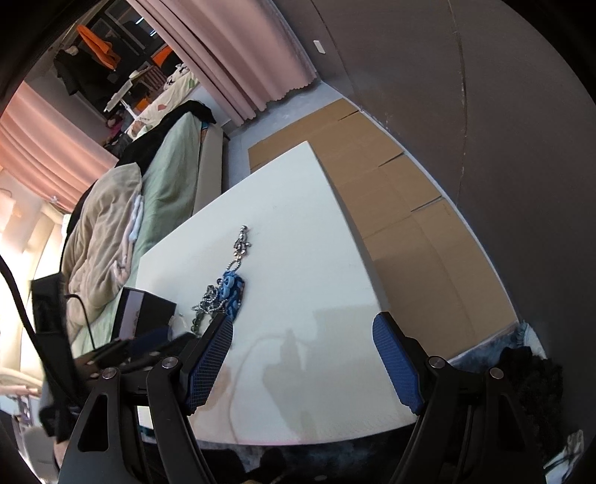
Prompt: Please tell me the depth of the box located at 145,308 as seen from the camera. Use mm. Reply in plain English.
Response: Its depth is about 258 mm.

Prompt: Is point 110,252 more than 400 mm from where the picture was taken? Write 1 for yes and 0 for no.
Response: 1

Prompt: Please report the distance between the lens and point 432,108. Use mm. Reply in plain English.
Response: The camera is 425 mm from point 432,108.

Prompt: I'm wondering how far point 403,105 is from point 110,252. Use mm. Reply in plain English.
Response: About 991 mm.

Prompt: If I drew a straight line from point 113,161 to the box located at 145,308, how long would it be, in mm? Reply in plain English.
Response: approx 1939 mm

Prompt: Estimate the distance from the camera to point 297,436. Use mm. Reply in plain English.
Response: That's 154 mm.

Prompt: Depth-wise, which is further back, point 403,105 or point 203,71? Reply in plain English.
Response: I'd go with point 203,71.

Prompt: Looking at this photo, what's the depth of point 254,286, in mm? Reply in plain English.
Response: About 249 mm from the camera.

